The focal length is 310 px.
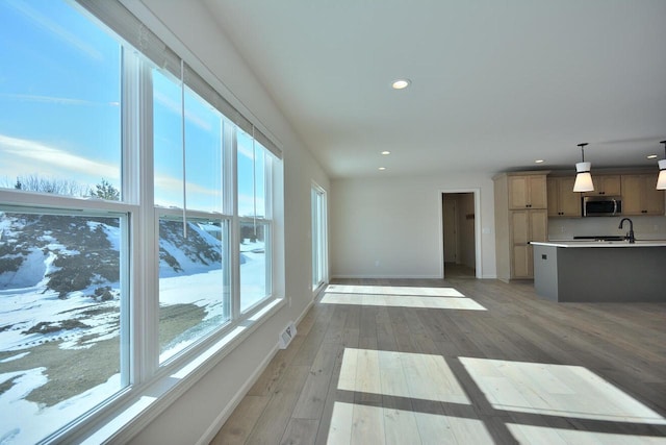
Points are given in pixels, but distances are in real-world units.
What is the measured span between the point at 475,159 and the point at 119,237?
5768 millimetres

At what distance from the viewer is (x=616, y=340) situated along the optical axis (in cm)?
307

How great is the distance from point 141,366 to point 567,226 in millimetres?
8044

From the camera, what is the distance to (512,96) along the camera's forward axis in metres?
2.96

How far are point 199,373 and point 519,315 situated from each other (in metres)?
3.99

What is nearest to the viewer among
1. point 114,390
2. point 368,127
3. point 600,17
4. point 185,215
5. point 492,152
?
point 114,390

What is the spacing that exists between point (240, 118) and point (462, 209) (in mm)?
8653

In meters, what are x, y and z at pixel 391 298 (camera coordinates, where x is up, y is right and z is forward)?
(-1.25, 0.97, 5.09)

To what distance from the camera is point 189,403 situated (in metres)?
1.47

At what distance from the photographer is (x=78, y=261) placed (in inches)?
40.7

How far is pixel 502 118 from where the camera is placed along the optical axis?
3.54m

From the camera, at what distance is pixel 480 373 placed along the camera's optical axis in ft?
7.88

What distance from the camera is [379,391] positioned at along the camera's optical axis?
7.06ft

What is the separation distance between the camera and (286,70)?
2.42 metres

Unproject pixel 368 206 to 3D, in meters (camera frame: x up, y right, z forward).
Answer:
(0.37, 0.85, 7.29)

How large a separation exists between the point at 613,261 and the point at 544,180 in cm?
216

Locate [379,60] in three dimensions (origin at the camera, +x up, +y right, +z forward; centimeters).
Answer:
(120, 34, 229)

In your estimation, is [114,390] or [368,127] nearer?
[114,390]

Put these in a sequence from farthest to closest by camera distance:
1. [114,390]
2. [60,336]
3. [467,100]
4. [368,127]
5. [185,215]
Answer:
[368,127] > [467,100] > [185,215] > [114,390] > [60,336]

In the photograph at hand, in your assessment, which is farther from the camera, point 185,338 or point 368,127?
point 368,127

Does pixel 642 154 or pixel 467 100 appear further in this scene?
pixel 642 154

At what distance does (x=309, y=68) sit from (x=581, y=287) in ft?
16.5

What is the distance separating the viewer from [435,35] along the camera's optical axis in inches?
79.2
